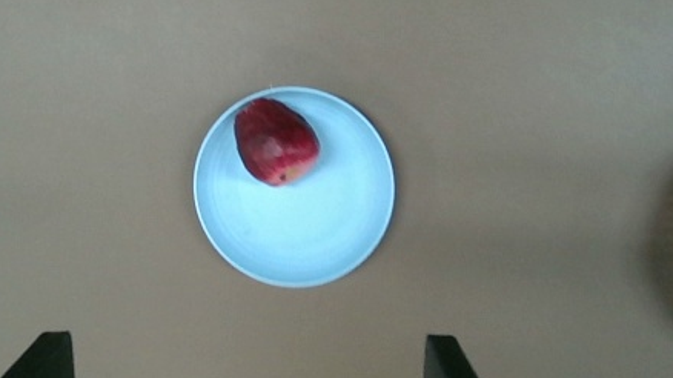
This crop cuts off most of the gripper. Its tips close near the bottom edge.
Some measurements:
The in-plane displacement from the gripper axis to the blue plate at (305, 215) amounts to 29 millimetres to the right and 48 millimetres down.
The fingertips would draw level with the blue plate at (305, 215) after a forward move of 438 millimetres.
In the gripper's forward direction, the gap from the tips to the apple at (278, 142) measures 365 millimetres.
